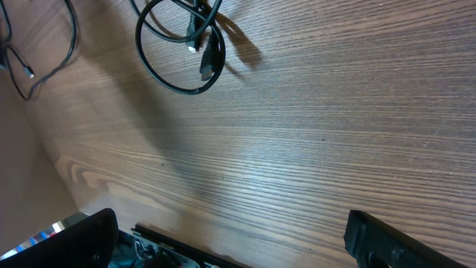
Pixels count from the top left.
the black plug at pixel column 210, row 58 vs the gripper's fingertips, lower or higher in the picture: higher
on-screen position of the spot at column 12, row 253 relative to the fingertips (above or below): below
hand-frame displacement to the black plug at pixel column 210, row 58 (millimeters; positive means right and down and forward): -25, -41, 167
